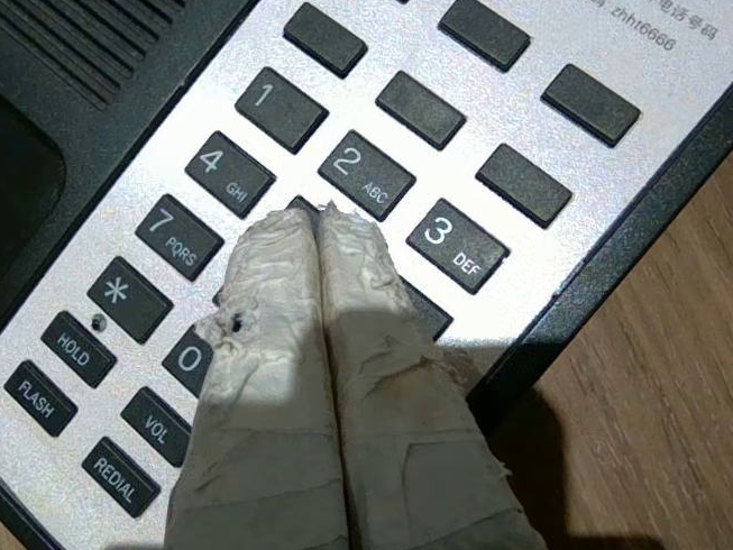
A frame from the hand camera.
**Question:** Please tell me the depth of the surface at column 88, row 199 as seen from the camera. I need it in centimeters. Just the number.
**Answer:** 13.6

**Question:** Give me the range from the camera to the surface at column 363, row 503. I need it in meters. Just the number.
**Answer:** 0.075

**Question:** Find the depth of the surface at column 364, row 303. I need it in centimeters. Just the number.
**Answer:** 9.5

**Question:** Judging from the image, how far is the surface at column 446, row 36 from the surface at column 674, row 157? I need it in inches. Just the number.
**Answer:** 1.7

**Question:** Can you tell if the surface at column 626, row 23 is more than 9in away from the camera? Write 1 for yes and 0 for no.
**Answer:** 0

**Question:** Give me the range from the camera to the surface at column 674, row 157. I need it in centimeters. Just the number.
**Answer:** 13.0

